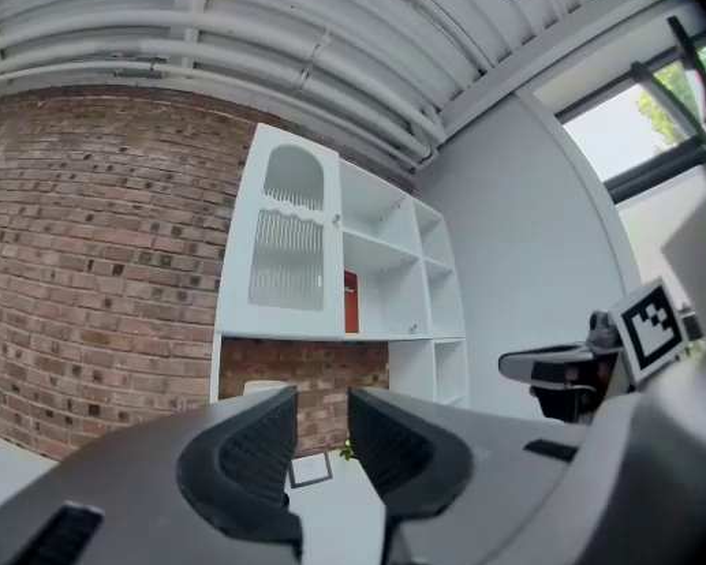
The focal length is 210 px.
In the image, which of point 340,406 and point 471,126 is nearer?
point 340,406

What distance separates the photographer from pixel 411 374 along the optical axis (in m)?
0.79

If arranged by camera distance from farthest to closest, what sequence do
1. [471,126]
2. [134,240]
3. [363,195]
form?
1. [471,126]
2. [363,195]
3. [134,240]

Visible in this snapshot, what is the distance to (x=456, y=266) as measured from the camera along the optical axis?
1.35 m

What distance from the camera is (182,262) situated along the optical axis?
1.874ft

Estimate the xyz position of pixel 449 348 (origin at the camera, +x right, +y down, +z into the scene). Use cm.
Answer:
(47.3, 31.5, 94.7)

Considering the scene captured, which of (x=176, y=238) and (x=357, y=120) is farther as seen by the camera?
(x=357, y=120)

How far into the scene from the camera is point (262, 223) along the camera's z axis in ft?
1.50

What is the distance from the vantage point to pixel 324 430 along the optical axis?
71.7 centimetres

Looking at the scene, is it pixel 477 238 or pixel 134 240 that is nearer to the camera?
pixel 134 240

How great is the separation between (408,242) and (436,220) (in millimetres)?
353

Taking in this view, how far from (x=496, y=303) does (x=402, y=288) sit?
0.67 meters

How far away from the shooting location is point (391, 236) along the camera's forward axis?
0.99 metres

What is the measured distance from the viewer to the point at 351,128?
3.811ft

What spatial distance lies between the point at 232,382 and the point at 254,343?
0.16 meters

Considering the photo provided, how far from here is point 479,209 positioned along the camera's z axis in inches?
49.40

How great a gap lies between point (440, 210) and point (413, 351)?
1159 mm

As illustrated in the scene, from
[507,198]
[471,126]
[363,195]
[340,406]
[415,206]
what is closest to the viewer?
[340,406]

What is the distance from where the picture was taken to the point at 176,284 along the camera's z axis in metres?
0.55

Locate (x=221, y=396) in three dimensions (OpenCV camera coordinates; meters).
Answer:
(-0.422, 0.382, 0.543)

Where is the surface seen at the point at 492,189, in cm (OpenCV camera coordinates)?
(92.3, -60.4, 119.0)

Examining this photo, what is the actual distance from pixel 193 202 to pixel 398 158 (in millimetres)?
1641

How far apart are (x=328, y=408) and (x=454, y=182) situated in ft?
5.48
